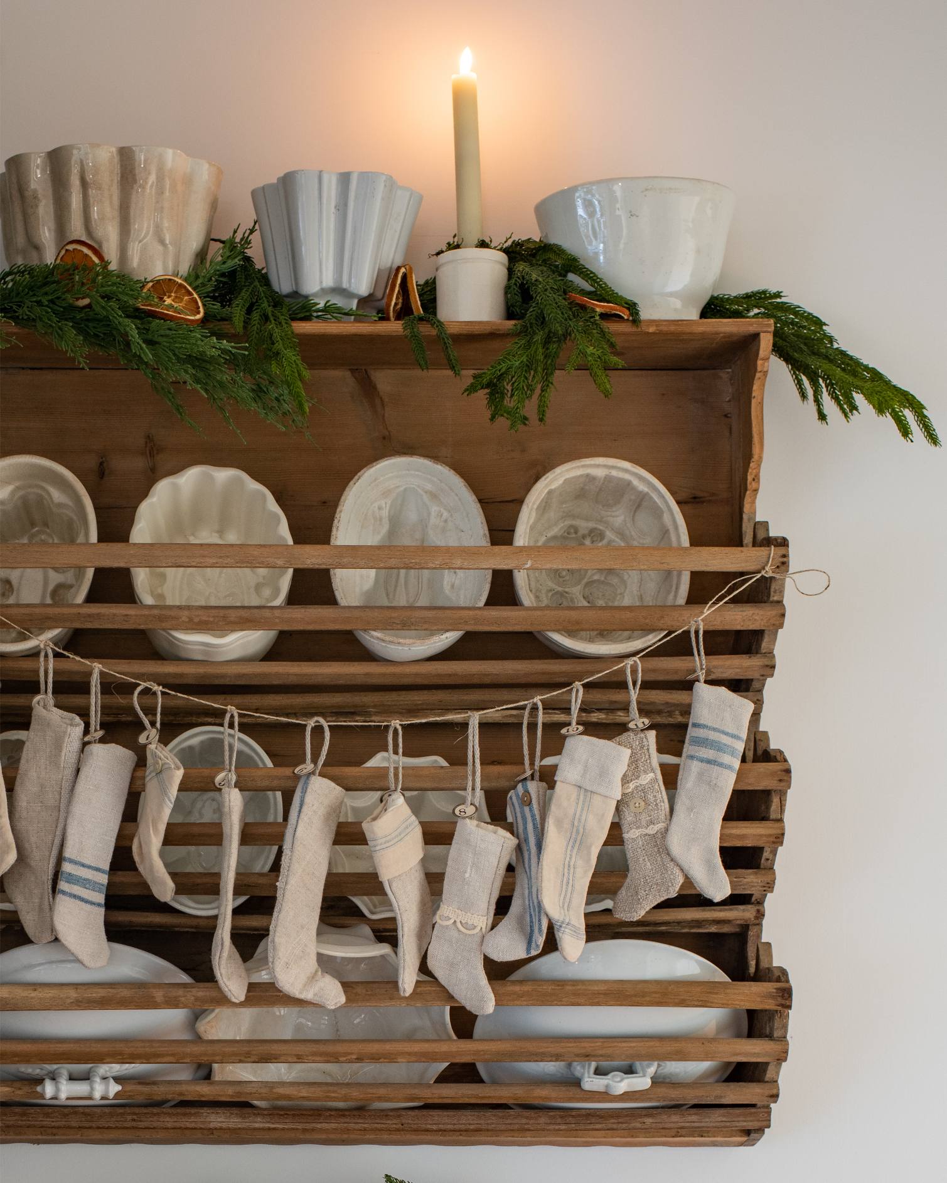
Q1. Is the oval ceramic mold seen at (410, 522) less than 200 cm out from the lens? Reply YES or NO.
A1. YES

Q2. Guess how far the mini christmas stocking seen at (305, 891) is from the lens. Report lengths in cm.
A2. The distance between the lens and the mini christmas stocking seen at (305, 891) is 129.7 cm.

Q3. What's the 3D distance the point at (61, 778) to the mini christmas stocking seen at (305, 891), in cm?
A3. From the point at (61, 778) to the mini christmas stocking seen at (305, 891) it is 23.5 cm.

